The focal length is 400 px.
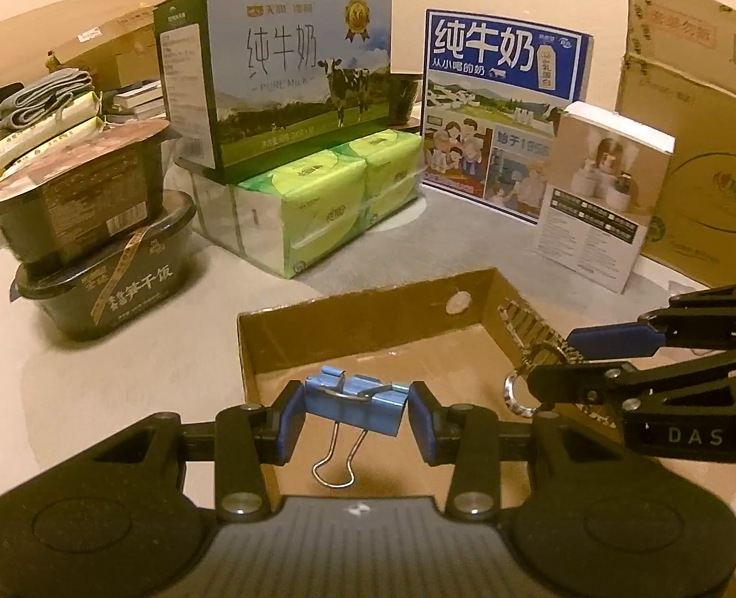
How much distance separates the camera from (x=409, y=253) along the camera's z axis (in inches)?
17.63

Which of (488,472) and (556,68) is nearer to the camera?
(488,472)

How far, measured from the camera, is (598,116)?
347 mm

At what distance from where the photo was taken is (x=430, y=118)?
53.1 cm

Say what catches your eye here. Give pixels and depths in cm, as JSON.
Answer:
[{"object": "blue binder clip", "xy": [353, 408], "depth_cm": 14.4}]

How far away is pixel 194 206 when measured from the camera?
1.209 feet

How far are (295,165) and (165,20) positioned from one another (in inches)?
8.69

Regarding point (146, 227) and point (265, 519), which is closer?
point (265, 519)

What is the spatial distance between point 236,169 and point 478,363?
0.290m

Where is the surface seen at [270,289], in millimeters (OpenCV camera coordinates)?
(-98, -9, 391)

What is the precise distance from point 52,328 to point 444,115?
1.867 ft

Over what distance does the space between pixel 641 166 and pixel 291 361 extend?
1.263 feet

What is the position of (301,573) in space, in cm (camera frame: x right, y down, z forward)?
(-0.9, 3.9, 4.5)

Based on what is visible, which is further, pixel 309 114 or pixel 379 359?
pixel 309 114

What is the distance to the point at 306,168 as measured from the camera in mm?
398

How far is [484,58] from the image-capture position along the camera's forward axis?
431mm

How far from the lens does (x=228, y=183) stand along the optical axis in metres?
0.363

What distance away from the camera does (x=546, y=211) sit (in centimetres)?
42.5
